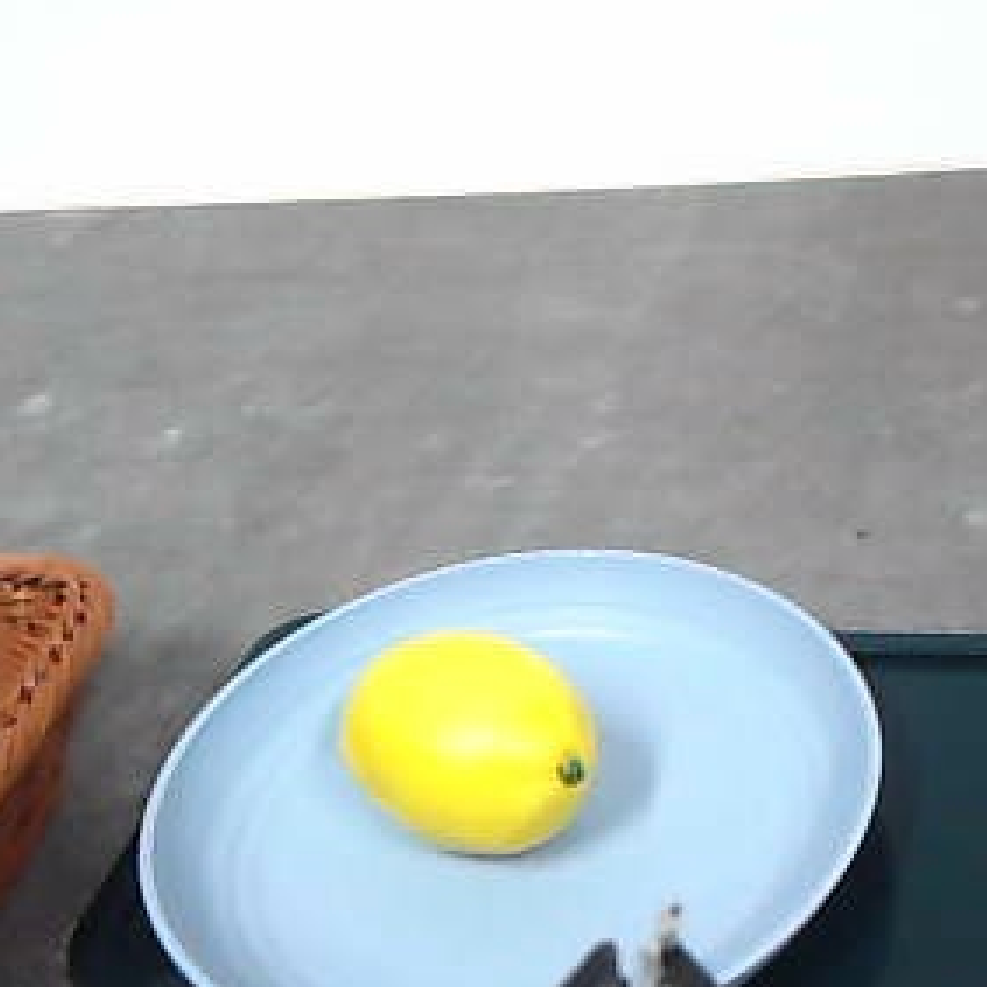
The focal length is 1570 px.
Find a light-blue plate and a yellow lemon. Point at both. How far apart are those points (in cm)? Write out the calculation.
Light-blue plate: at (369, 946), depth ≈ 40.3 cm
Yellow lemon: at (470, 736), depth ≈ 39.2 cm
Difference across the image ≈ 6.1 cm
Depth difference = 40.3 - 39.2 = 1.1 cm
Straight-line distance = √(difference across the image² + depth difference²) = √(6.1² + 1.1²) = 6.2 cm
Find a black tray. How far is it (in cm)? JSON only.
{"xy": [936, 985], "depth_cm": 37.7}
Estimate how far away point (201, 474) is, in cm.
61.1
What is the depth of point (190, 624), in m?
0.537
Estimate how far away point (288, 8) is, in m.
0.738
